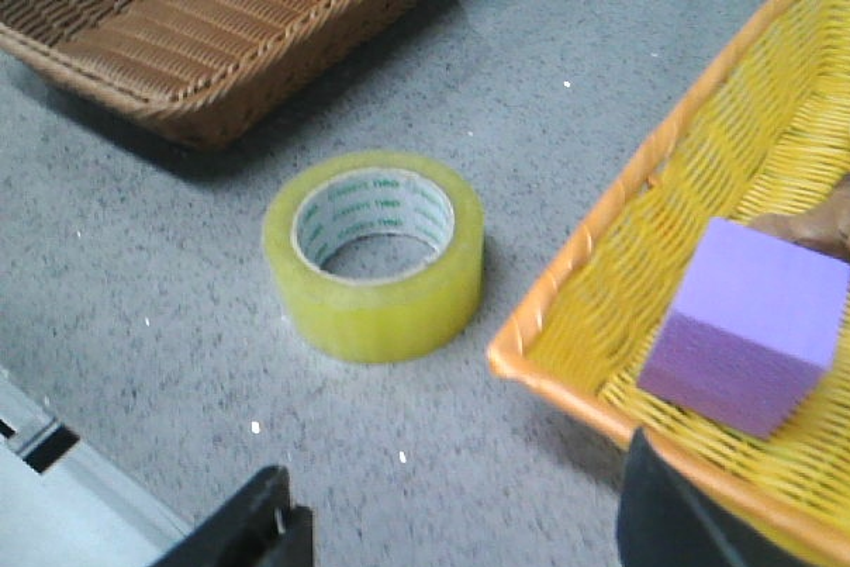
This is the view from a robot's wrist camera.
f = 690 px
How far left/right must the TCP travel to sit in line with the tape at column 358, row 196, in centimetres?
left by 5.4 centimetres
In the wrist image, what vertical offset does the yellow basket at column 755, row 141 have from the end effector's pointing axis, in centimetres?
up by 2.6 centimetres
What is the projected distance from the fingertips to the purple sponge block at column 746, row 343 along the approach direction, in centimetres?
approximately 15.0 centimetres
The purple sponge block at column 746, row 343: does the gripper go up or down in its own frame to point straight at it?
down
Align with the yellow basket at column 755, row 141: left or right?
right
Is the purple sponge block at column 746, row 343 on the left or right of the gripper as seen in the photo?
right
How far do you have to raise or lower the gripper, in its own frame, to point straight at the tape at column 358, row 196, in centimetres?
up by 0.1 centimetres
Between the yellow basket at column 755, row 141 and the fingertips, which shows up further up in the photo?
the yellow basket at column 755, row 141
